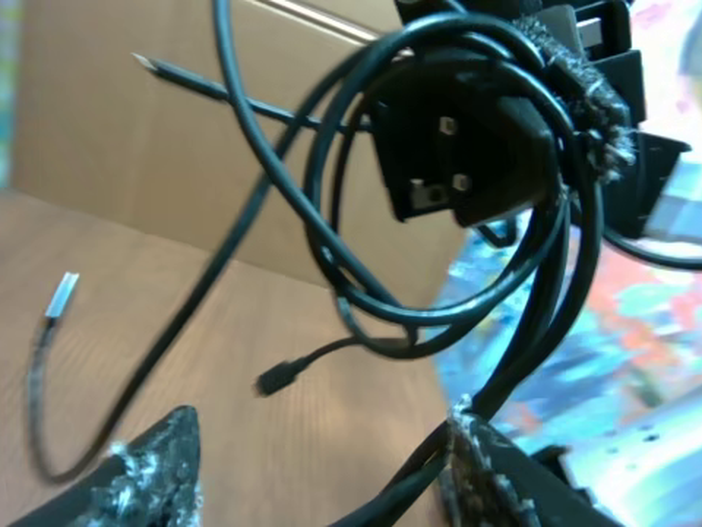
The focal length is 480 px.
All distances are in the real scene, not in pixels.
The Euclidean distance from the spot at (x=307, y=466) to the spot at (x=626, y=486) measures 30.3 centimeters.
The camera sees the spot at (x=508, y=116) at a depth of 13.2 centimeters.
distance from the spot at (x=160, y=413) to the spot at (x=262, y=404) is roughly 12.2 centimeters
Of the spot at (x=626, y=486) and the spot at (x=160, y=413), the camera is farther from the spot at (x=160, y=413).
